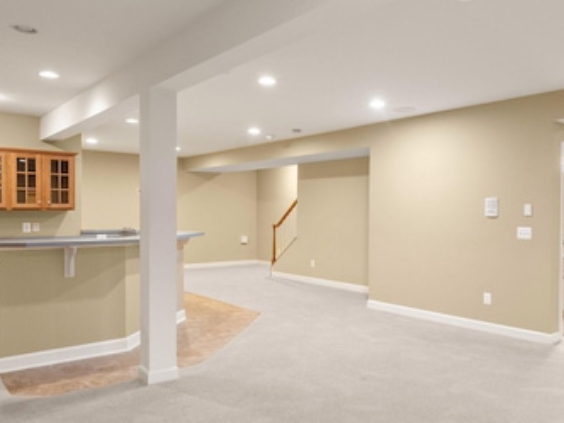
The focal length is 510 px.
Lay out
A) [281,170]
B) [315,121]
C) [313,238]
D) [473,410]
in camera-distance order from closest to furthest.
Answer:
[473,410] → [315,121] → [313,238] → [281,170]

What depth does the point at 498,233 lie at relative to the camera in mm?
5334

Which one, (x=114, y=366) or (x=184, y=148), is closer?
(x=114, y=366)

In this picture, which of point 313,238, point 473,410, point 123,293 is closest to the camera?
point 473,410

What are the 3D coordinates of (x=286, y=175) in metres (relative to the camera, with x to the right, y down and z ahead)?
(0.16, -0.81, 11.73)

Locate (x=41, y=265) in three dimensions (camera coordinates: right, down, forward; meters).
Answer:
(-2.02, 0.47, 4.72)

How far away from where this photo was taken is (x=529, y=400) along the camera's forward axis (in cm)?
340

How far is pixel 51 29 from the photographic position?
3913 mm

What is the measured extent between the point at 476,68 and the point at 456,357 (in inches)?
103

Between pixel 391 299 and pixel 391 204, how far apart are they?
1.28m

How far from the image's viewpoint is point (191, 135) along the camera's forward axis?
858cm

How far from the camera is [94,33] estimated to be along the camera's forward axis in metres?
3.93

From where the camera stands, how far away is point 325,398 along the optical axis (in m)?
3.63

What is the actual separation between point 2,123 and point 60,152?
2.40 ft

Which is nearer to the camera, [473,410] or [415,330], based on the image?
[473,410]

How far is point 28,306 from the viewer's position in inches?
185

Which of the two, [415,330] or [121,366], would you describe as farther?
[415,330]

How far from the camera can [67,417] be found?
11.7 feet

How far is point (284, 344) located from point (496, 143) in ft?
10.4

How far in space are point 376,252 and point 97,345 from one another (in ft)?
11.9

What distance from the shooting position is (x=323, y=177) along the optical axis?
945 centimetres

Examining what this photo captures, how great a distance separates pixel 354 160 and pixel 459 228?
3.41m

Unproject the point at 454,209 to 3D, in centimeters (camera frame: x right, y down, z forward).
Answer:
(208, -2, 584)
